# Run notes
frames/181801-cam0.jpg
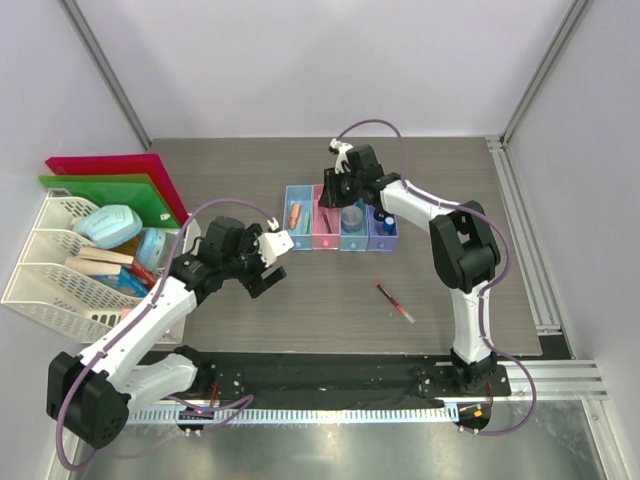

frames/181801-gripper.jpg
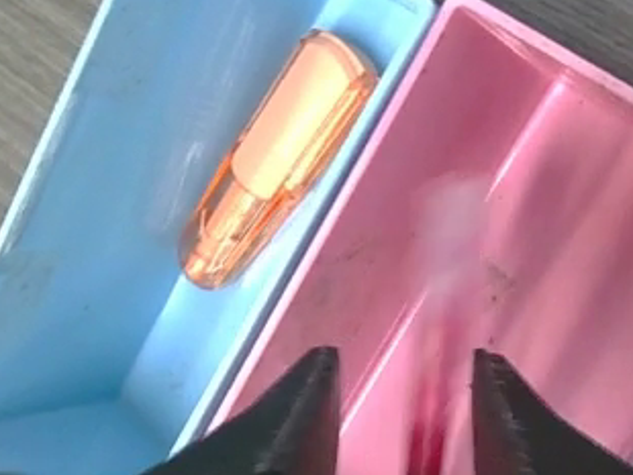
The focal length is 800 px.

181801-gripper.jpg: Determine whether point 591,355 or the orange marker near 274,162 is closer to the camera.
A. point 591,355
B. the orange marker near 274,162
A
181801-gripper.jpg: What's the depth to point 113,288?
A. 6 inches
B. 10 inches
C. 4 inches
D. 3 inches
B
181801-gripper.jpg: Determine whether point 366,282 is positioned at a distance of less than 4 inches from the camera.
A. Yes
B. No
B
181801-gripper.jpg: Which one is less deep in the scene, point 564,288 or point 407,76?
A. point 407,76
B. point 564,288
A
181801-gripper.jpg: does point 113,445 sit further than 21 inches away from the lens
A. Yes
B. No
B
